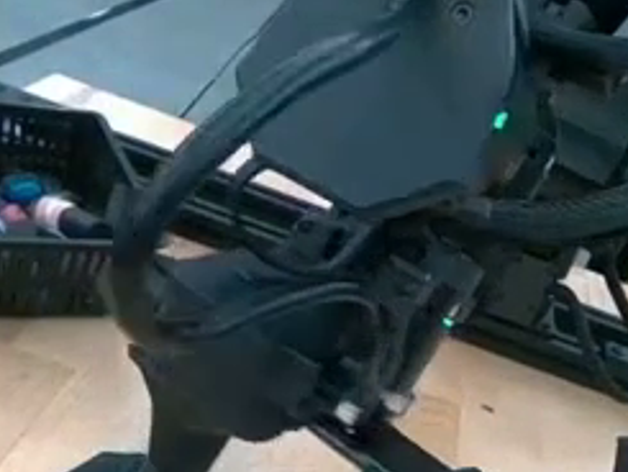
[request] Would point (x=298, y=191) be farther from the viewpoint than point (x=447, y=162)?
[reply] yes
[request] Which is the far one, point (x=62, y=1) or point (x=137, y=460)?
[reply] point (x=62, y=1)
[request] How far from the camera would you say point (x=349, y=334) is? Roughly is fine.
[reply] 27 cm
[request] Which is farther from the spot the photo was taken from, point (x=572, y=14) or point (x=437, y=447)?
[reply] point (x=437, y=447)
